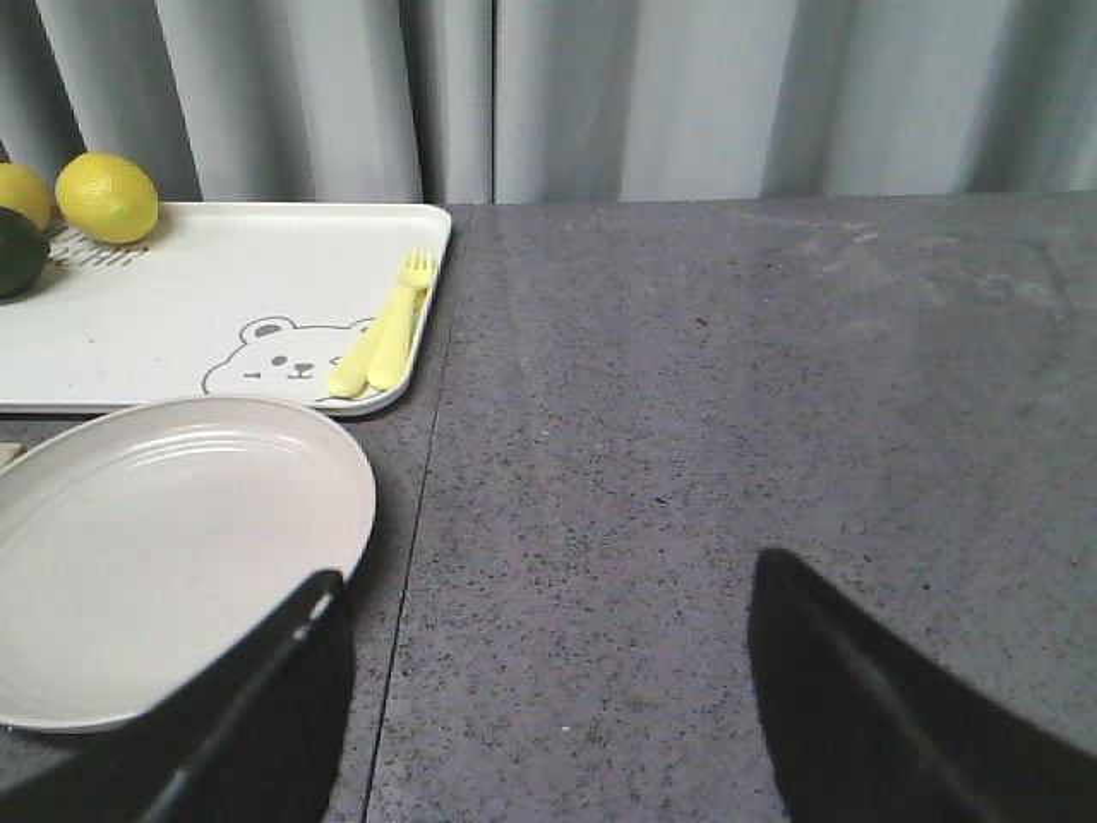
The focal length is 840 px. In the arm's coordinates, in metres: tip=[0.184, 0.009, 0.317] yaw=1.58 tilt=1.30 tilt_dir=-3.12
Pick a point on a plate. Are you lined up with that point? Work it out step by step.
Plate: at (161, 523)
Where the gripper would land if lowered vertically: below the image
Offset right in the image ≈ -0.210 m
Offset up in the image ≈ 0.228 m
Image right, in the arm's axes = (cos(yaw), sin(yaw)) = (cos(1.58), sin(1.58)) = (-0.009, 1.000)
Image up, in the arm's axes = (-sin(yaw), cos(yaw)) = (-1.000, -0.009)
Move = offset right * image right + offset up * image up = -0.210 * (-0.009, 1.000) + 0.228 * (-1.000, -0.009) = (-0.226, -0.212) m
Goal = tip + move = (0.184, 0.009) + (-0.226, -0.212) = (-0.042, -0.203) m
Length of the move = sqrt((-0.226)^2 + (-0.212)^2) = 0.310 m
Lined up (within 0.02 m)? 0.310 >= 0.02, so no
